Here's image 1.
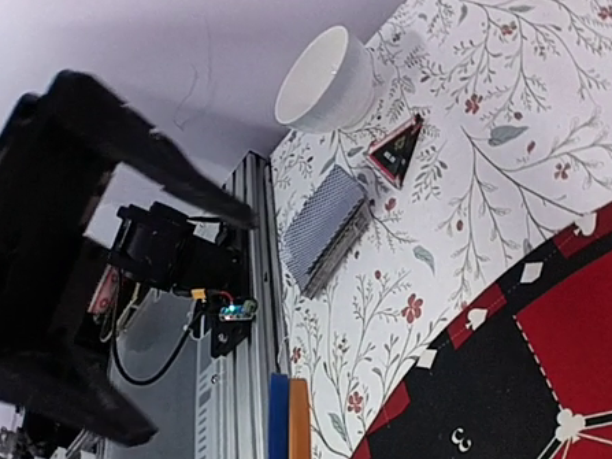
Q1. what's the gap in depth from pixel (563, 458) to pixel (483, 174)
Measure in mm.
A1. 124 millimeters

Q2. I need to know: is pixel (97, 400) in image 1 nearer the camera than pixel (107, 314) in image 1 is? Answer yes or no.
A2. yes

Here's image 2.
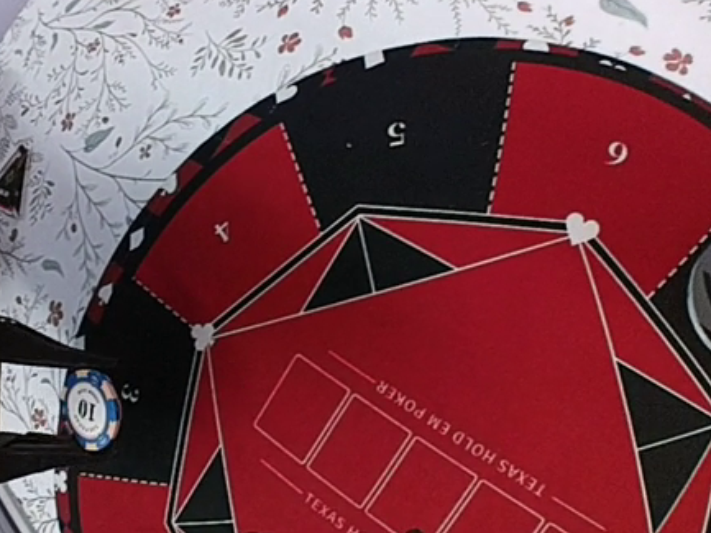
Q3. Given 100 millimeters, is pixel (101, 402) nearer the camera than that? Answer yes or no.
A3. no

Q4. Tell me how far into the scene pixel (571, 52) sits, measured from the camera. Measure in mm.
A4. 271 millimeters

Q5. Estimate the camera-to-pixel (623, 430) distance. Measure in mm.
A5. 220 millimeters

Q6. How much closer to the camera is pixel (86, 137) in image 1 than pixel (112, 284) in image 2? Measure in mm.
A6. 201 millimeters

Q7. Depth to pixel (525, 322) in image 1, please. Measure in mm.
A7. 230 millimeters

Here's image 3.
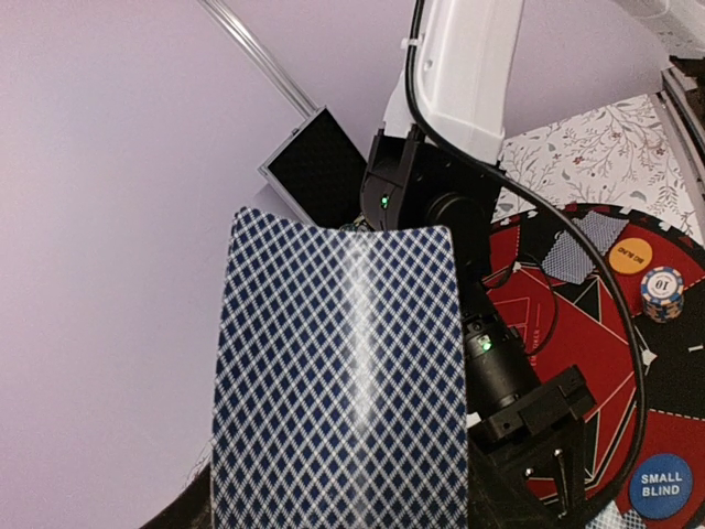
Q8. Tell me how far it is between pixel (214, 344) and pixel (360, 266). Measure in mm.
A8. 617 millimeters

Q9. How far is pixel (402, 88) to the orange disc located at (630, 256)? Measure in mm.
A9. 291 millimeters

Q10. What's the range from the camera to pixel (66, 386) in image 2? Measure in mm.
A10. 247 millimeters

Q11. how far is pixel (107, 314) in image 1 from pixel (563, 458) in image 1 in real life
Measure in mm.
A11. 919 millimeters

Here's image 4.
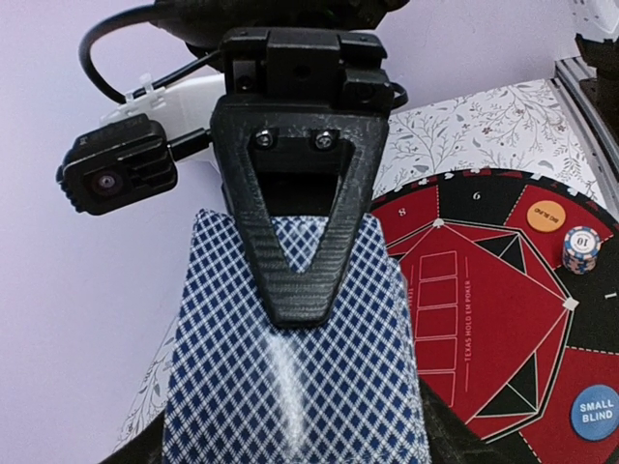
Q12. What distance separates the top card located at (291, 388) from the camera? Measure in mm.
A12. 69 millimeters

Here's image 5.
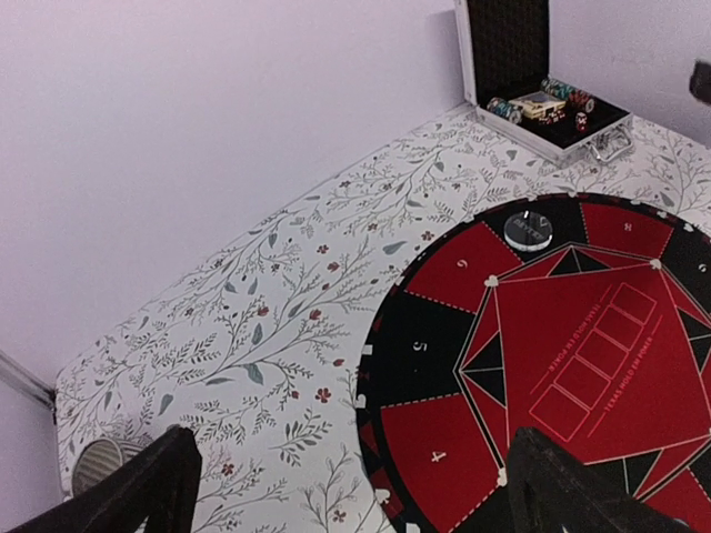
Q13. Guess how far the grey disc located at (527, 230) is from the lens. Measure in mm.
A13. 418 millimeters

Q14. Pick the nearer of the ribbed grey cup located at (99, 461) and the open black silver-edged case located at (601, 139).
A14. the ribbed grey cup

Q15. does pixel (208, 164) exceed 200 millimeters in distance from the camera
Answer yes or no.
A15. yes

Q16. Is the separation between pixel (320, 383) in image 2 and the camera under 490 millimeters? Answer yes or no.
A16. yes

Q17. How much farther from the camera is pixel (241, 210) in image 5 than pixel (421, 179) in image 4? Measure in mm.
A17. 88 millimeters

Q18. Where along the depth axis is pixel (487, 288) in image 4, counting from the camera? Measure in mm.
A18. 312 millimeters

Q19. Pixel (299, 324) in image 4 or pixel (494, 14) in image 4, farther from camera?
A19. pixel (494, 14) in image 4

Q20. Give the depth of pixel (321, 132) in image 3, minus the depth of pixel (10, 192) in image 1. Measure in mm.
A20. 588 millimeters

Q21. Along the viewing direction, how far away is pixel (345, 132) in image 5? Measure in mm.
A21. 600 millimeters

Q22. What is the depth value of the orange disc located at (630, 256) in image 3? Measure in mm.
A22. 308 millimeters

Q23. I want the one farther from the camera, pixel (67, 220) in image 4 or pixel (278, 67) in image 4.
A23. pixel (67, 220) in image 4

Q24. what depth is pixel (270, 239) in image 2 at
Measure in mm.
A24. 307 millimeters

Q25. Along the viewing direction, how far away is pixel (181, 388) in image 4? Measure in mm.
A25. 63 millimeters

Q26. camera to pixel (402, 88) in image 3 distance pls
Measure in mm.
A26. 204 millimeters

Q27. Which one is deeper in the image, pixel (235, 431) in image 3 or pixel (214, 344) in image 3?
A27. pixel (214, 344) in image 3

